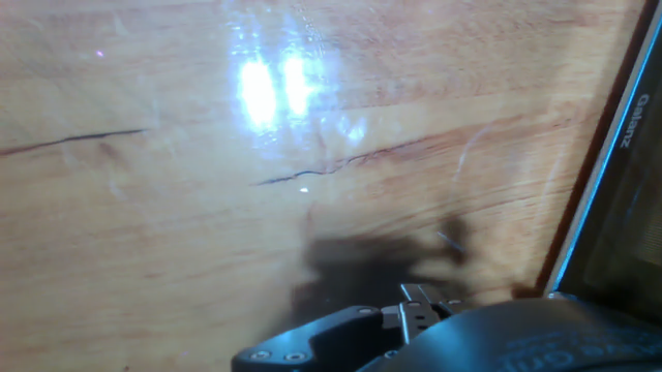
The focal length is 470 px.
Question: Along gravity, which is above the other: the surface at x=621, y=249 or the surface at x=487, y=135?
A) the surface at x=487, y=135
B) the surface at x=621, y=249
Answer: B) the surface at x=621, y=249

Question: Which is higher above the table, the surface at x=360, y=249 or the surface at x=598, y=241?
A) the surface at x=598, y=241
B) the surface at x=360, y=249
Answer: A) the surface at x=598, y=241

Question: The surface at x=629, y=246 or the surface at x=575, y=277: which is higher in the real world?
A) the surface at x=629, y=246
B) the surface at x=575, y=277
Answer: A) the surface at x=629, y=246

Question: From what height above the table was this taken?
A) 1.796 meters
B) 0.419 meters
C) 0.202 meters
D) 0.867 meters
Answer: B) 0.419 meters

